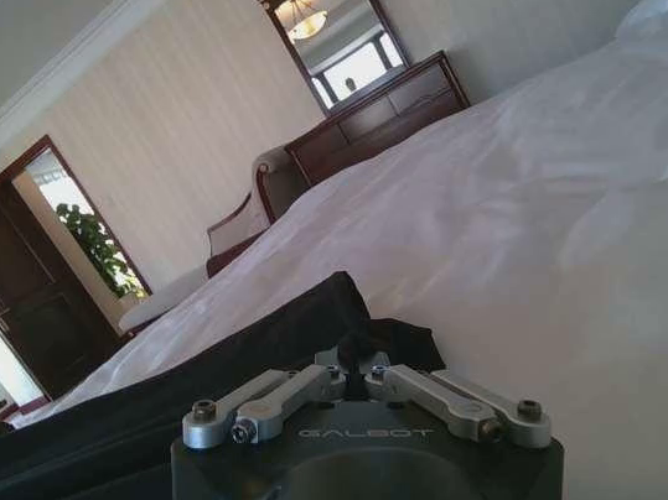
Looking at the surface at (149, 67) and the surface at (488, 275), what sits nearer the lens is the surface at (488, 275).
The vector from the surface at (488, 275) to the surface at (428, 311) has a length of 0.05 m.
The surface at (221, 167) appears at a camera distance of 3.93 m.
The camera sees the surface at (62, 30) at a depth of 3.54 m.
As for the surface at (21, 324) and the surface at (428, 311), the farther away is the surface at (21, 324).
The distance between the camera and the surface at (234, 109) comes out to 3.74 m.
